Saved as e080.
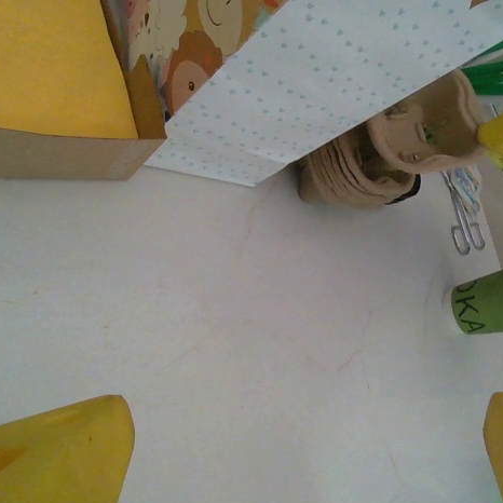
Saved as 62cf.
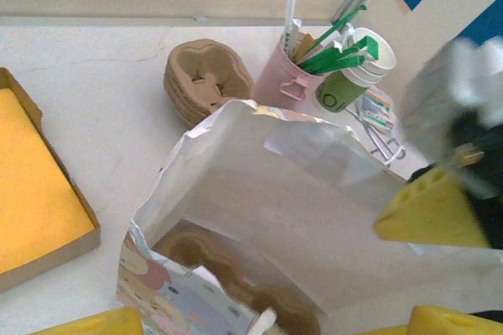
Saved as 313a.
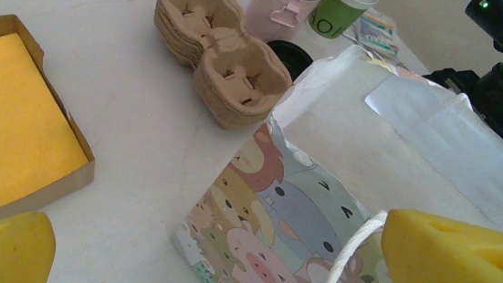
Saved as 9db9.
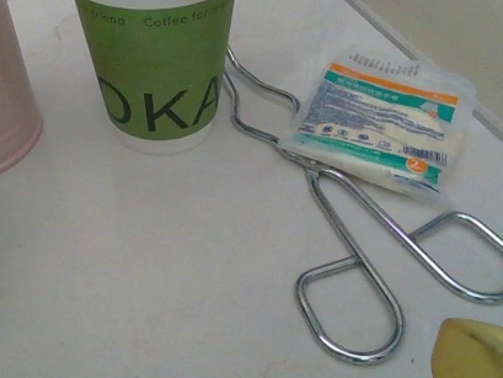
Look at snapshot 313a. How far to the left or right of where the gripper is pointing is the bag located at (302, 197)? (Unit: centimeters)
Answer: Taken left-right from the claw, the bag located at (302, 197) is located 4.5 centimetres to the right.
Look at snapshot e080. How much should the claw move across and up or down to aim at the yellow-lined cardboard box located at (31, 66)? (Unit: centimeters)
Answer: The gripper is lined up with the yellow-lined cardboard box located at (31, 66) once it moves 16.1 centimetres to the left and 6.7 centimetres up.
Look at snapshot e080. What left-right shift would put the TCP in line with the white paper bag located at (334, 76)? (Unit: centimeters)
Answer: Measured sideways from the fingers, the position of the white paper bag located at (334, 76) is 1.6 centimetres to the right.
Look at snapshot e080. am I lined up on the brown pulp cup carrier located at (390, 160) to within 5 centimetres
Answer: no
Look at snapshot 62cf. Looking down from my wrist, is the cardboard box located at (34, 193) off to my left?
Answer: yes
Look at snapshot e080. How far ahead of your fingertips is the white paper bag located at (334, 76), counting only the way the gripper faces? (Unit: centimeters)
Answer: The gripper's remaining advance to be level with the white paper bag located at (334, 76) is 19.6 centimetres.
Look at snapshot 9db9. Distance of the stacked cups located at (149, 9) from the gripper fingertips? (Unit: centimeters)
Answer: The stacked cups located at (149, 9) sits 15.2 centimetres from the gripper's fingertips.
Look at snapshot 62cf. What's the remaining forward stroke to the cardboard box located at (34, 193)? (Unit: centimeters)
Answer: Projected onto the approach axis, the distance from the fingertips to the cardboard box located at (34, 193) comes to 23.8 centimetres.
